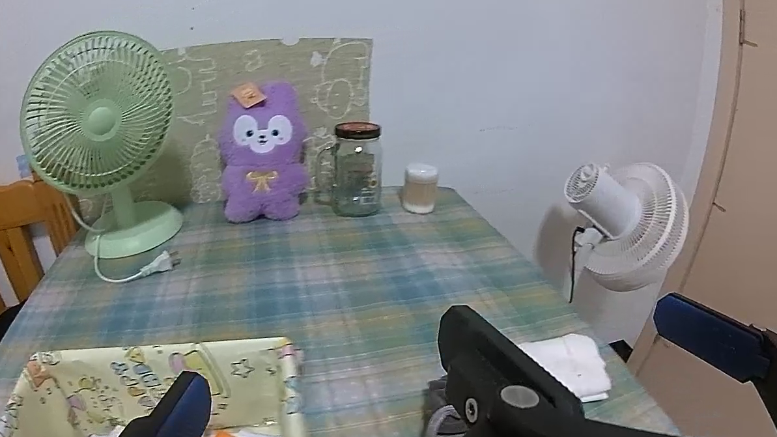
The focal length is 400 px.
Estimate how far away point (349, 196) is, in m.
0.623
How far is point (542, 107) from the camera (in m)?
0.737
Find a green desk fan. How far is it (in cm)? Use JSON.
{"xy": [101, 137], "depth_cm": 40.6}
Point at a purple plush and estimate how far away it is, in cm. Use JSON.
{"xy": [264, 154], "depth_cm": 58.4}
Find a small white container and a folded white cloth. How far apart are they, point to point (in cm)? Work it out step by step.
Small white container: pixel (420, 189), depth ≈ 64.6 cm
Folded white cloth: pixel (579, 365), depth ≈ 32.5 cm
Gap in the image plane ≈ 24.2 cm
Depth gap = 64.6 − 32.5 = 32.1 cm
Total distance = √(gap in the image plane² + depth gap²) = √(24.2² + 32.1²) = 40.2 cm
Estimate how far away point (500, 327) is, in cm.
41.4
